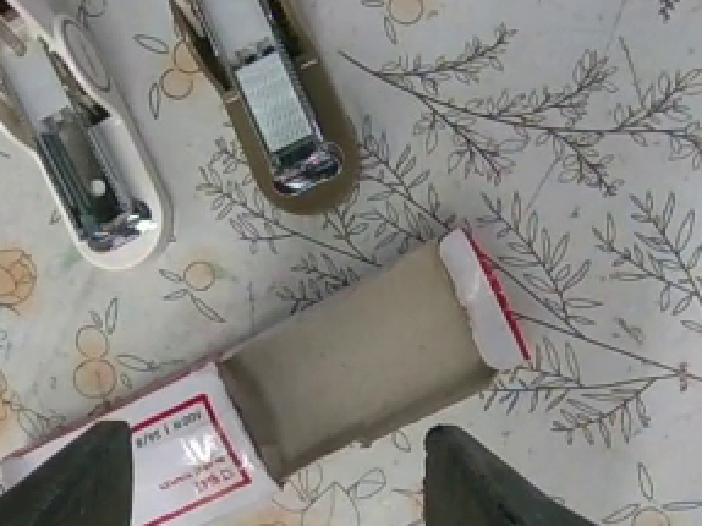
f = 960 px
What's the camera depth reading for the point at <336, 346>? 0.249 m
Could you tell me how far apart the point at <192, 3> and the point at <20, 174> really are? 0.073 m
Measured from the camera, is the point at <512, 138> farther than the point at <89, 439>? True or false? True
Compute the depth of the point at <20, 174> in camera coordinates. 0.265 m
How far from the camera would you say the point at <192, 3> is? 0.233 m
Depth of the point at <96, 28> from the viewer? 0.262 m
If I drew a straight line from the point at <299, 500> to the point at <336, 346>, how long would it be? 0.043 m
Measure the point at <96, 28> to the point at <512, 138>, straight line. 0.116 m
